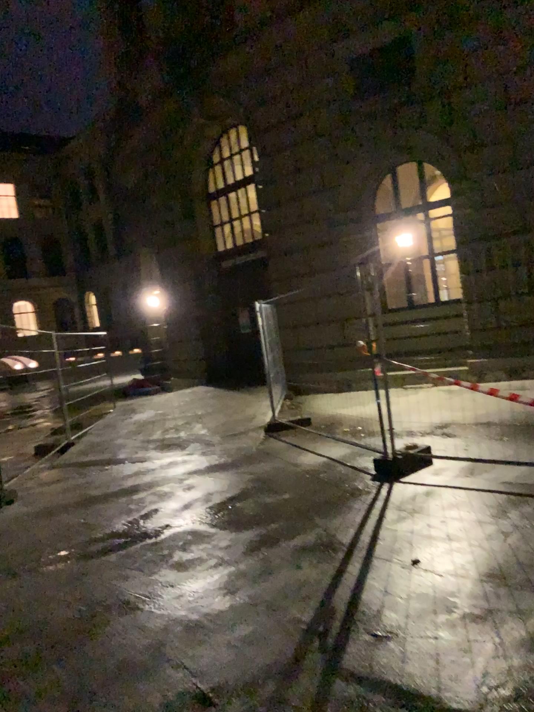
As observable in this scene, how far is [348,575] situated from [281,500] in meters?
1.61

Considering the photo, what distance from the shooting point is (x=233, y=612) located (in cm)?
312

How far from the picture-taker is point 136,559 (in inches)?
161

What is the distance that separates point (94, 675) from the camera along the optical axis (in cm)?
269

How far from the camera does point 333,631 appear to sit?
2820 millimetres

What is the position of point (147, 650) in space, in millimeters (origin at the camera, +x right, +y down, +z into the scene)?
(-567, 1451, 2846)

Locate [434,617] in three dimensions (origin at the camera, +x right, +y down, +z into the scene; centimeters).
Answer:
(80, 129, 284)

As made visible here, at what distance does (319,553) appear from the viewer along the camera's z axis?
3803 millimetres

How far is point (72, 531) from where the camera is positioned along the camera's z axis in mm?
4934

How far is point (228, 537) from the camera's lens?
4.28 metres

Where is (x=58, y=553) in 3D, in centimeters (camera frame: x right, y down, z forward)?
(-154, 153, 441)

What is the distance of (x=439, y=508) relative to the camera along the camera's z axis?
4340 millimetres

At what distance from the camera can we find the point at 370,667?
2494 millimetres

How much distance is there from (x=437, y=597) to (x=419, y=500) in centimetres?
158
